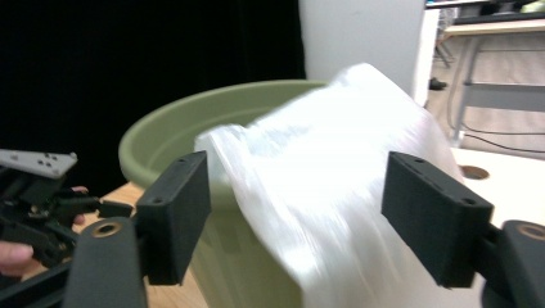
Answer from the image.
Query: how far away is the bucket located at <167, 135> from the camera in this shot
Answer in m.
Result: 0.273 meters
Query: Which one is more distant from the lens: the point at <531, 213> or the point at <243, 59>?
Result: The point at <243, 59>
Query: Does the point at <206, 275> sit beyond the 0.13 meters mark from the camera?
Result: Yes
Query: By what amount is the point at <522, 140> deeper than the point at <157, 63> (m)?
Result: 0.498 meters
Query: Is the point at <541, 152> more than 0.7 meters from where the picture was taken?
Result: Yes
Query: depth from camera for the point at <120, 46>
Answer in m.
Result: 1.100 meters
